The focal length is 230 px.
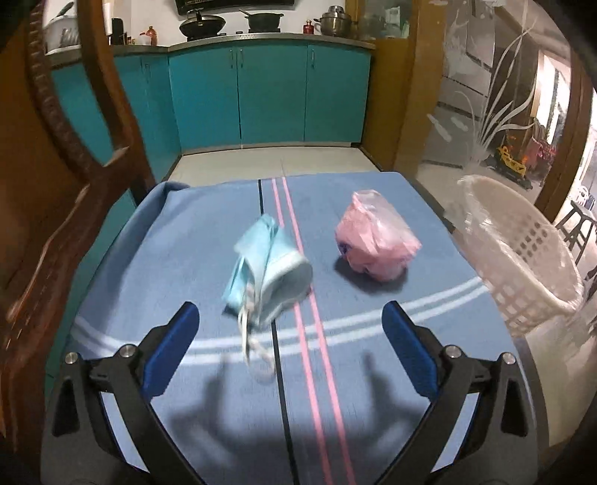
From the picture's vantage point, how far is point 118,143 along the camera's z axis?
0.21m

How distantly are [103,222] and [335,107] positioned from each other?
1513mm

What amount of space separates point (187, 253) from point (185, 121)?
1403 millimetres

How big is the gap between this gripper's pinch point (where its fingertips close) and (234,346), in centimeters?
6.6

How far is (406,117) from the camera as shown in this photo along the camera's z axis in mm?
955

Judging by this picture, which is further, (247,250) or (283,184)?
(283,184)

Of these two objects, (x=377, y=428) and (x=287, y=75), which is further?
(x=287, y=75)

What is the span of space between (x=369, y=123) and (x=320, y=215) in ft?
4.71

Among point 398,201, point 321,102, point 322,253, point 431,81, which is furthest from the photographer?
point 321,102

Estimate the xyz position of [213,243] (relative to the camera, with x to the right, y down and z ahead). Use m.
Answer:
(-0.080, 0.004, 0.233)

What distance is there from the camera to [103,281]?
164 millimetres

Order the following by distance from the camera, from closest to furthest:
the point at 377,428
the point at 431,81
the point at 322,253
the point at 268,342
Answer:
the point at 377,428 < the point at 268,342 < the point at 322,253 < the point at 431,81

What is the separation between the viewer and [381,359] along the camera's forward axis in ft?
0.47

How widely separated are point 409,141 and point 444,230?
0.98m

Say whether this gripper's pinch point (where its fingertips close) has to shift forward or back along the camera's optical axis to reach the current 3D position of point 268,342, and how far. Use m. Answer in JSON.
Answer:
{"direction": "forward", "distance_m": 0.028}

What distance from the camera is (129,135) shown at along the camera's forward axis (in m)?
0.21

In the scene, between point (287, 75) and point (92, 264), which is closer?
point (92, 264)

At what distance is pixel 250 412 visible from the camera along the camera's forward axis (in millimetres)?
120

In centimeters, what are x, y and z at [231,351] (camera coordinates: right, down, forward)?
(-4.3, 8.3, 15.3)

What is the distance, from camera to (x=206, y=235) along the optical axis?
0.24 metres

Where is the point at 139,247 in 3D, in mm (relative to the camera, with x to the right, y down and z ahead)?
(-175, 8, 227)

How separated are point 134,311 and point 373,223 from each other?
0.22 metres

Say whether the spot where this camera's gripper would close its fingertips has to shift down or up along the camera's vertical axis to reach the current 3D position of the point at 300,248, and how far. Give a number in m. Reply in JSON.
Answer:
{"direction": "up", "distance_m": 0.026}

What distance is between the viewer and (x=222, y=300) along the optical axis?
0.607ft

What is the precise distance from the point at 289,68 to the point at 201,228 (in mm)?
1330

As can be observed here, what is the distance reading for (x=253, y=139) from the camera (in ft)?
4.65

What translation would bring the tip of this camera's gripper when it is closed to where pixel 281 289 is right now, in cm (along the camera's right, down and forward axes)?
(-0.6, 0.3, 4.0)
